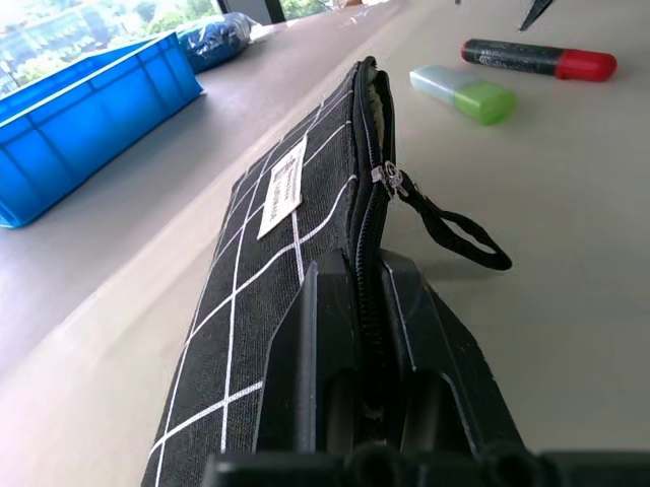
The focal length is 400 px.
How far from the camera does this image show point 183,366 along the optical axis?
151 mm

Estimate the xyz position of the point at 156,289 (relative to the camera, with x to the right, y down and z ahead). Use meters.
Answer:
(-0.094, 0.025, 0.225)

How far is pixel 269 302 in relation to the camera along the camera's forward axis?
0.13 metres

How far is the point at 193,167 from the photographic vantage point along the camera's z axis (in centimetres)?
34.8

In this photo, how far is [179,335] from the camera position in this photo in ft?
0.63

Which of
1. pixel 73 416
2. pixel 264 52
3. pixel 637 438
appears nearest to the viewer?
pixel 637 438

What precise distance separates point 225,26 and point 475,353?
653 millimetres

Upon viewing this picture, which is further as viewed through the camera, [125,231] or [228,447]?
[125,231]

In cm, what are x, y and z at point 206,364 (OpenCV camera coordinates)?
(-4.0, 4.1, 13.7)

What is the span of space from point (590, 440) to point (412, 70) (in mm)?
328

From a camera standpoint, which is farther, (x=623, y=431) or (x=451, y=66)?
(x=451, y=66)

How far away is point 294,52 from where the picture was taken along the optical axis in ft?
1.80

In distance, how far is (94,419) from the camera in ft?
0.55

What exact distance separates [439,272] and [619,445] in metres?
0.08

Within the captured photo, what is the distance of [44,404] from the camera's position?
18.5 cm

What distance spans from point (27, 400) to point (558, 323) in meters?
0.23

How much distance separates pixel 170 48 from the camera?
486 mm

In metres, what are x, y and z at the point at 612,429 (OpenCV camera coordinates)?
(0.077, 0.049, 0.104)

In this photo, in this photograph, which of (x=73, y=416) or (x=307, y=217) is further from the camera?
(x=73, y=416)

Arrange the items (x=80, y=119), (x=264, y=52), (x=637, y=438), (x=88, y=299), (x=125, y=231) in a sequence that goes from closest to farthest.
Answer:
1. (x=637, y=438)
2. (x=88, y=299)
3. (x=125, y=231)
4. (x=80, y=119)
5. (x=264, y=52)

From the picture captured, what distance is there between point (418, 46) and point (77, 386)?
15.94 inches

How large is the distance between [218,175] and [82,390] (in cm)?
18.6

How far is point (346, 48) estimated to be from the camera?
482mm
